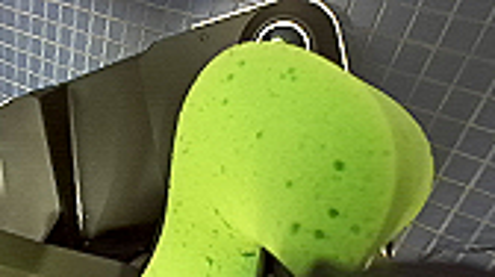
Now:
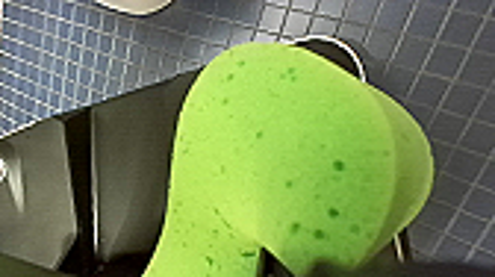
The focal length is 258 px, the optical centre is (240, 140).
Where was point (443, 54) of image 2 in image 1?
[425, 22]
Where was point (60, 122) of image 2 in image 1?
[35, 98]
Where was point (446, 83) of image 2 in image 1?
[428, 51]
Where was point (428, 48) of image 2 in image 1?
[411, 16]
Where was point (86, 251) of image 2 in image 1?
[71, 228]
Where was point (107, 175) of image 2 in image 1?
[88, 152]
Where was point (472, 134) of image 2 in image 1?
[453, 101]
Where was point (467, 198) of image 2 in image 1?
[446, 165]
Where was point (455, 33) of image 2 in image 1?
out of view
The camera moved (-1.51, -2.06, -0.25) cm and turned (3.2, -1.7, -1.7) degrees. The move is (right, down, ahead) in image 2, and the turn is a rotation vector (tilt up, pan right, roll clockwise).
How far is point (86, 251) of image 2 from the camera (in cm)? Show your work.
In image 1: (71, 228)
Lens distortion: small
With the camera's turn undone = (71, 228) rotated by (-3.2, 1.7, 1.7) degrees = (76, 238)
Disparity in y = 238 - 251 = -13 px
Pixels from centre = 238 - 140 = 98 px
Depth = (focal length * move down - pixels from centre * move ahead) / disparity = (258 * (-2.06) - 98 * (-0.25)) / (-13) = (-531.48 - (-24.5)) / (-13) = -506.98 / (-13) = 39.0 cm
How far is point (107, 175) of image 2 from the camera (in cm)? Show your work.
In image 1: (88, 152)
Lens distortion: small
With the camera's turn undone = (88, 152) rotated by (-3.2, 1.7, 1.7) degrees = (97, 162)
Disparity in y = 162 - 175 = -13 px
Pixels from centre = 162 - 140 = 22 px
Depth = (focal length * move down - pixels from centre * move ahead) / disparity = (258 * (-2.06) - 22 * (-0.25)) / (-13) = (-531.48 - (-5.5)) / (-13) = -525.98 / (-13) = 40.5 cm
